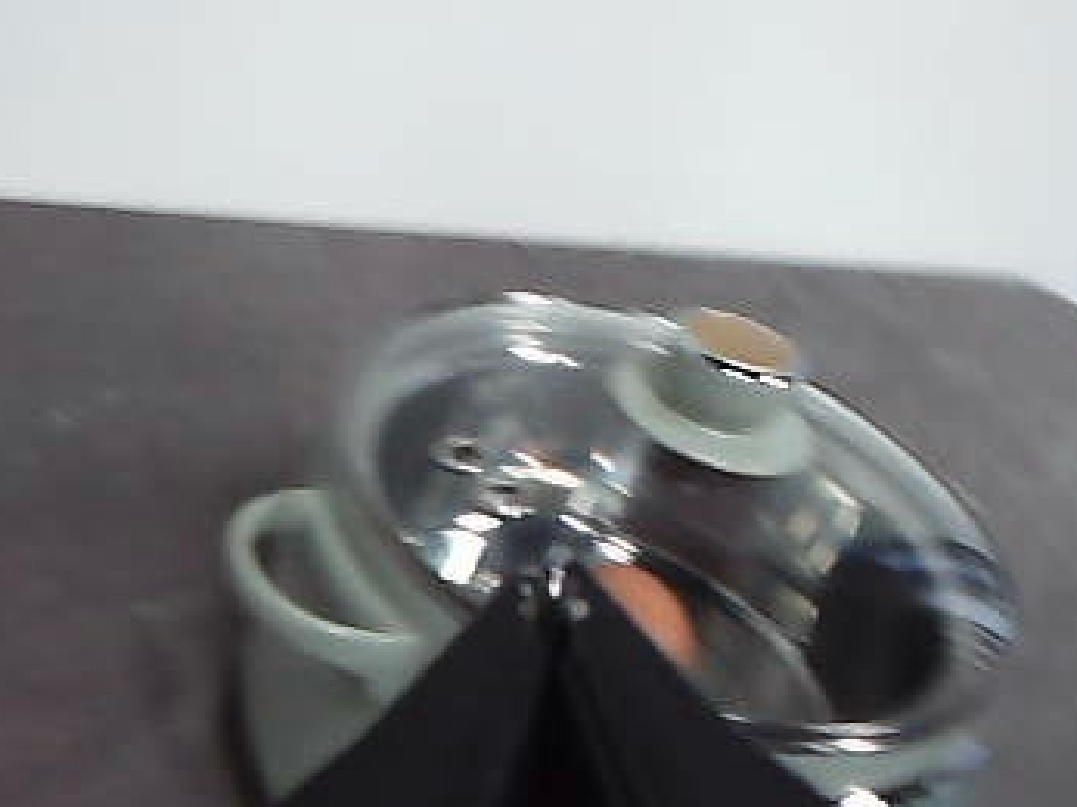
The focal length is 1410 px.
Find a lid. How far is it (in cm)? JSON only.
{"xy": [780, 541], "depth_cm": 52.9}
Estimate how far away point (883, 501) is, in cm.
52.3
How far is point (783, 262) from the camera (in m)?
1.079
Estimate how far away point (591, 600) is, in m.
0.123
